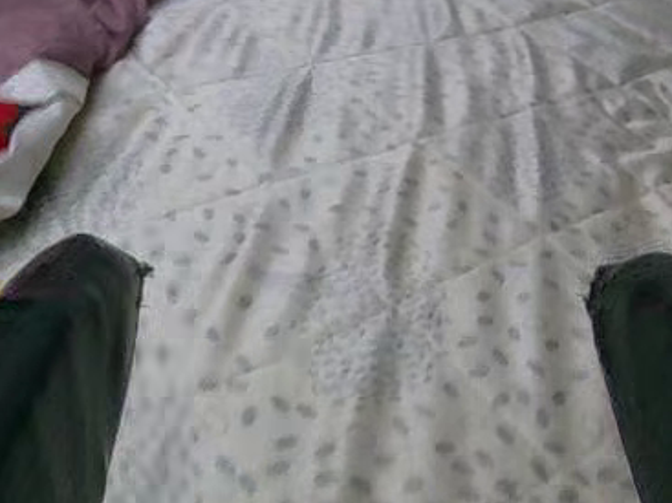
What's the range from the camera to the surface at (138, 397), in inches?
about 10.2 in
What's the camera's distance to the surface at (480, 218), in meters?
about 0.369 m
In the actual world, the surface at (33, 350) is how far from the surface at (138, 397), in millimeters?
about 200 mm
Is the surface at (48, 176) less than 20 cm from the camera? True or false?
false
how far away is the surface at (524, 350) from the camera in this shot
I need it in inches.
about 12.1 in
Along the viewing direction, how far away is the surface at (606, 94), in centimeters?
about 49.5 cm
